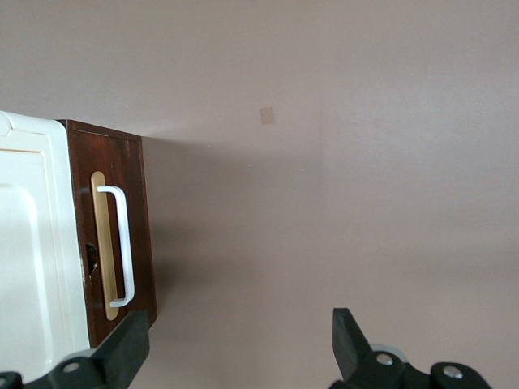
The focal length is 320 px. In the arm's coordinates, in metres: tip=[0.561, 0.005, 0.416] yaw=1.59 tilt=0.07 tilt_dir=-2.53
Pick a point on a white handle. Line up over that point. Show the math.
White handle: at (117, 303)
Going straight down, the gripper lands at: (263, 204)
Gap right in the image: about -0.203 m
Gap up in the image: about -0.125 m
Image right, in the arm's axes = (cos(yaw), sin(yaw)) = (cos(1.59), sin(1.59)) = (-0.019, 1.000)
Image up, in the arm's axes = (-sin(yaw), cos(yaw)) = (-1.000, -0.019)
Move = gap right * image right + gap up * image up = -0.203 * (-0.019, 1.000) + (-0.125) * (-1.000, -0.019) = (0.129, -0.201) m
Goal = tip + move = (0.561, 0.005) + (0.129, -0.201) = (0.690, -0.196) m
Distance to move = sqrt(0.129^2 + (-0.201)^2) = 0.239 m
Already lined up (within 0.02 m)? 0.239 >= 0.02, so no
